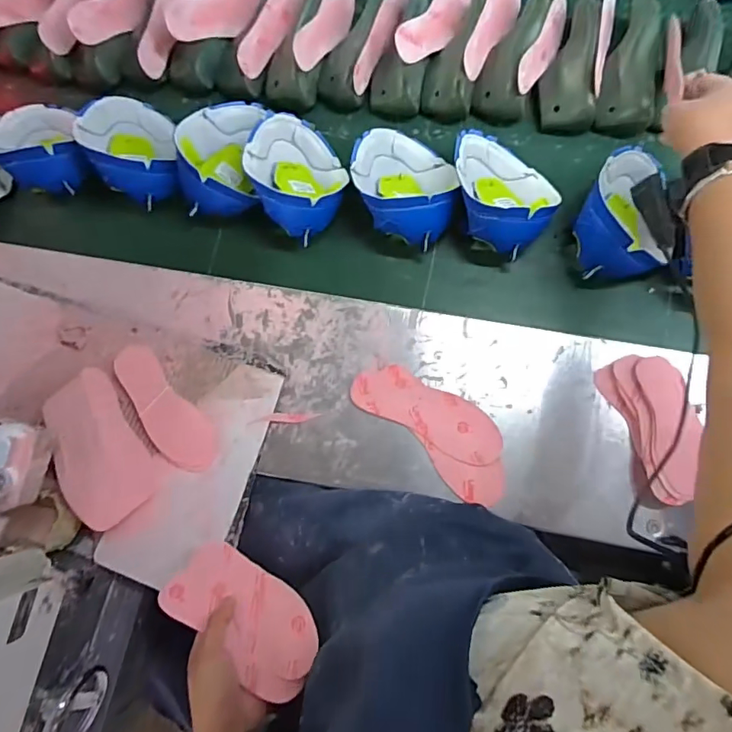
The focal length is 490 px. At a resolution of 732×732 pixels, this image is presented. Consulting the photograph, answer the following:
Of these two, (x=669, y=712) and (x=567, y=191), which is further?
(x=567, y=191)

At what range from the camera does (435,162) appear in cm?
66.7

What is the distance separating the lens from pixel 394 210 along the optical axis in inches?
23.42

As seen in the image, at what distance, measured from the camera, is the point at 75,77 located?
73.4cm

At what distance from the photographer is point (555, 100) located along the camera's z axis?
645 mm

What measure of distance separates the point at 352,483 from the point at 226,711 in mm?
254

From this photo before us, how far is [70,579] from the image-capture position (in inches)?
19.58

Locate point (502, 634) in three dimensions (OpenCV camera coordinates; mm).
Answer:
(74, 145, 264)

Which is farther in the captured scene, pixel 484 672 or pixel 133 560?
pixel 133 560

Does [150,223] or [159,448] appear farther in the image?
[150,223]

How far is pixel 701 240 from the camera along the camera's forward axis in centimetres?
41.5

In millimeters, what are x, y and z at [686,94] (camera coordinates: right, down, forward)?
(359, -304, 546)

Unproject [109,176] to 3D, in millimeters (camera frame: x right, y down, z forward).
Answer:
(-342, -253, 650)

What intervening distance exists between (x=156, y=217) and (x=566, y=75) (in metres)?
0.59

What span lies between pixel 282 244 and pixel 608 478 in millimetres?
512

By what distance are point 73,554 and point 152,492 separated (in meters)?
0.12

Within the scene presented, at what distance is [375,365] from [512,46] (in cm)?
46.7

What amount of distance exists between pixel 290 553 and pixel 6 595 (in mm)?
278

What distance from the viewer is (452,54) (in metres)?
0.66

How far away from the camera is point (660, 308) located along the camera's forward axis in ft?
2.04

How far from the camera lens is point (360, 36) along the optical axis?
0.66m

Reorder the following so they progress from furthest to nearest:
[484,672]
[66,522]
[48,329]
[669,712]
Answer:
[48,329] > [66,522] > [484,672] > [669,712]

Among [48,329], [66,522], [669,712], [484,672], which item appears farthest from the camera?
[48,329]
